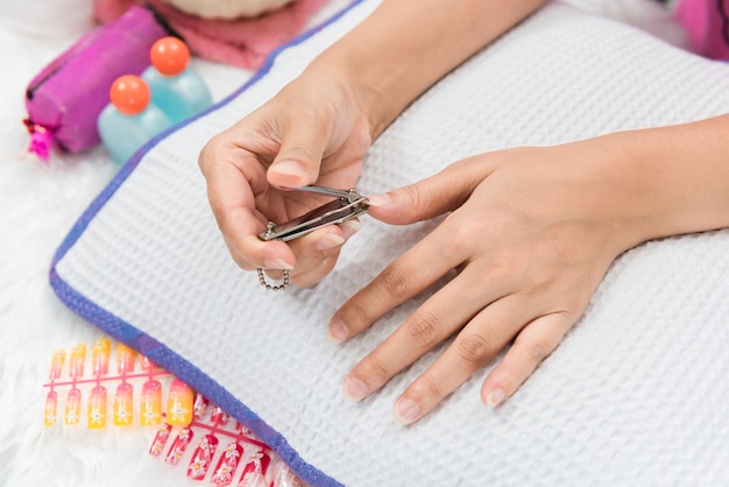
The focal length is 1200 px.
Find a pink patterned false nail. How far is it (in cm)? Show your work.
Location: (202, 457)
Edge pixels: (192, 479), (212, 435)
Span in the image = √((212 - 192)² + (479 - 435)²) = 48 px
True span ≈ 2.6 cm
Depth = focal length · true span / span in the image = 1200 · 2.6 / 48 = 65.0 cm
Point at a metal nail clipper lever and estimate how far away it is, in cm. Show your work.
Location: (320, 213)
Edge pixels: (260, 238), (365, 197)
Span in the image = √((365 - 260)² + (238 - 197)²) = 113 px
True span ≈ 5.3 cm
Depth = focal length · true span / span in the image = 1200 · 5.3 / 113 = 56.3 cm
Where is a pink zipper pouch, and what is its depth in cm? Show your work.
Location: (87, 80)
Edge pixels: (29, 149), (150, 9)
Span in the image = √((150 - 29)² + (149 - 9)²) = 185 px
True span ≈ 12.2 cm
Depth = focal length · true span / span in the image = 1200 · 12.2 / 185 = 79.1 cm
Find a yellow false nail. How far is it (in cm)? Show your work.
Location: (179, 403)
Edge pixels: (178, 424), (179, 380)
Span in the image = √((179 - 178)² + (424 - 380)²) = 44 px
True span ≈ 2.4 cm
Depth = focal length · true span / span in the image = 1200 · 2.4 / 44 = 65.5 cm
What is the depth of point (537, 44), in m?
0.721
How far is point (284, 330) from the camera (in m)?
0.632
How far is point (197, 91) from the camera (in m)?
0.804
